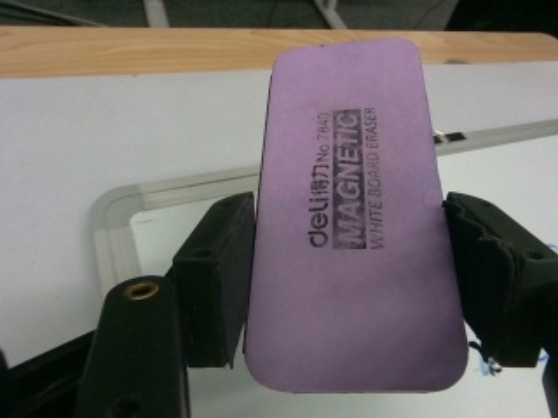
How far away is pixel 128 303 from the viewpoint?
0.219 ft

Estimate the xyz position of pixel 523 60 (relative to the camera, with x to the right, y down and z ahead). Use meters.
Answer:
(0.317, -0.193, 0.459)

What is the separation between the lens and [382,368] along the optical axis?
79mm

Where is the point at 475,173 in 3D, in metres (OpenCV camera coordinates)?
(0.144, -0.026, 0.265)

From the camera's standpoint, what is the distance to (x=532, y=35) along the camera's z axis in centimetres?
52.3

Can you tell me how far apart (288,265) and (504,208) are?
8.65 inches

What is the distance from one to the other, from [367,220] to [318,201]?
0.044 ft

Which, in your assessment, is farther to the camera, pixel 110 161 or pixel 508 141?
pixel 508 141

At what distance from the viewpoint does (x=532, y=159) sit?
288 mm

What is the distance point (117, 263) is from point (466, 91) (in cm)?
33.4

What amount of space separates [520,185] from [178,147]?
0.245m

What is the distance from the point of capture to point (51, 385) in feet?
0.214

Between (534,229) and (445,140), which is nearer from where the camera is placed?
(534,229)

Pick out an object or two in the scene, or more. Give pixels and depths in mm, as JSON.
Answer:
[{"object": "purple whiteboard eraser", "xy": [349, 216], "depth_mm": 94}]

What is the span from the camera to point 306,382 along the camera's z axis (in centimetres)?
8.2

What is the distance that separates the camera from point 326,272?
90 mm

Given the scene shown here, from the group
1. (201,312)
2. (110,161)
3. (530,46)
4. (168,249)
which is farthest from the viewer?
(530,46)

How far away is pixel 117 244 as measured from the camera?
0.613 ft
